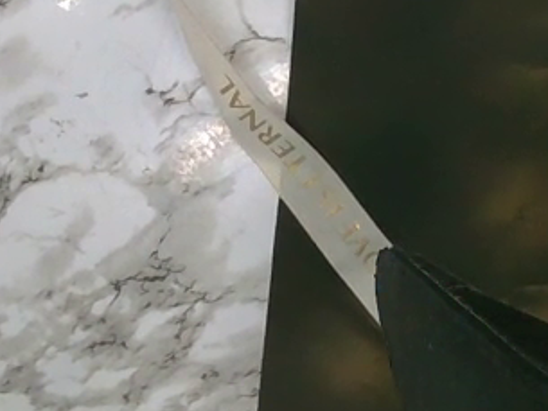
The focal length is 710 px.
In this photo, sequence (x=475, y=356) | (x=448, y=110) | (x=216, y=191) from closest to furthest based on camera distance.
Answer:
(x=475, y=356) → (x=448, y=110) → (x=216, y=191)

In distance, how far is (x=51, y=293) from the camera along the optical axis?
0.334m

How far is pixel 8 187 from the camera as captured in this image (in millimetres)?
330

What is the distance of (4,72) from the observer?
1.054ft

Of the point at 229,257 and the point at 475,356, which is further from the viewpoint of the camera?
the point at 229,257

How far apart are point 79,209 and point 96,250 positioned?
0.068 ft

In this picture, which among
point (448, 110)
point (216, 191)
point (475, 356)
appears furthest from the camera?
point (216, 191)

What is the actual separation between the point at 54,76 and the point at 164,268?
103 millimetres

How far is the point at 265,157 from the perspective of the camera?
0.305 m

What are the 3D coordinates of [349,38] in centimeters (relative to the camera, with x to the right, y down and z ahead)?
(3.1, -6.9, 29.1)

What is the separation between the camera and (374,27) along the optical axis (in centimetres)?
28.9

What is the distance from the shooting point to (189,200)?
0.314 m

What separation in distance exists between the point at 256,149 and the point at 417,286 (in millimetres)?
186

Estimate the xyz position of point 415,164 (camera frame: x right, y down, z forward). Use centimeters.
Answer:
(5.7, -1.7, 29.4)

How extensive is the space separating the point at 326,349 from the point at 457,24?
14.7 cm

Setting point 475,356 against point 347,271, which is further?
point 347,271

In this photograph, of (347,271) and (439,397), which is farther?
(347,271)

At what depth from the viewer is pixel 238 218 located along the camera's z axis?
312mm

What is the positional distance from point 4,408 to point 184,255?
0.128 meters

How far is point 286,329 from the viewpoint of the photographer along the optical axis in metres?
0.316

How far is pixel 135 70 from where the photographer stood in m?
0.310

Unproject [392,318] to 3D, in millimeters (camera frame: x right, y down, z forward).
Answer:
(23, 22, 143)

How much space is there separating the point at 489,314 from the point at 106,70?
0.243 meters
